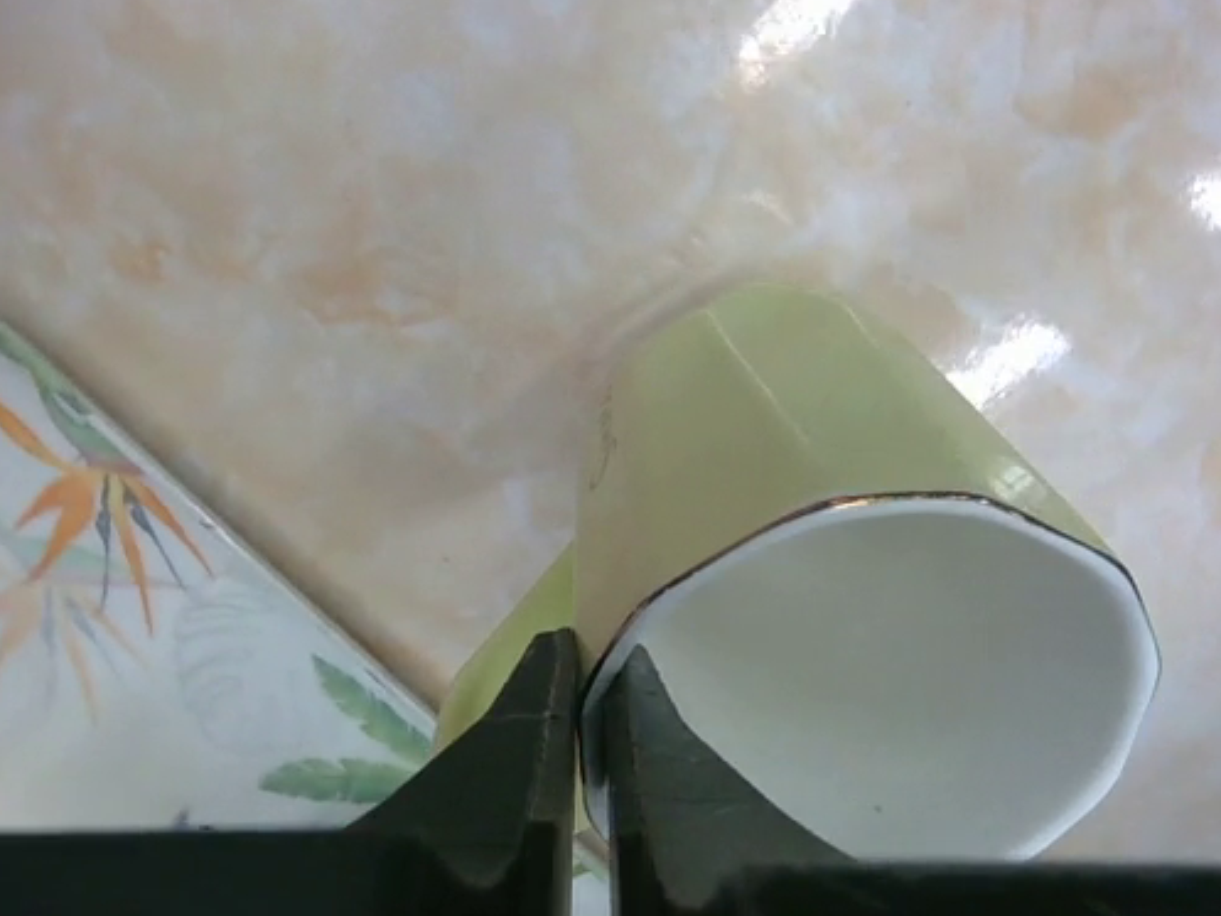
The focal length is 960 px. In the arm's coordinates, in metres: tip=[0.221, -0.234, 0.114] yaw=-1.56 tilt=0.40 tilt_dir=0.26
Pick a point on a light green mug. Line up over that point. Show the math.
Light green mug: at (870, 605)
Where the gripper would land: (637, 435)
Error right in the image ≈ 0.048 m
Error up in the image ≈ -0.006 m
Image right, in the arm's axes = (cos(yaw), sin(yaw)) = (cos(-1.56), sin(-1.56)) = (0.011, -1.000)
Image up, in the arm's axes = (-sin(yaw), cos(yaw)) = (1.000, 0.011)
Move = error right * image right + error up * image up = 0.048 * (0.011, -1.000) + (-0.006) * (1.000, 0.011) = (-0.005, -0.048) m
New position = tip + move = (0.221, -0.234) + (-0.005, -0.048) = (0.216, -0.282) m
Distance to move = sqrt((-0.005)^2 + (-0.048)^2) = 0.048 m
Lined up to begin with (within 0.02 m)? 0.048 >= 0.02, so no
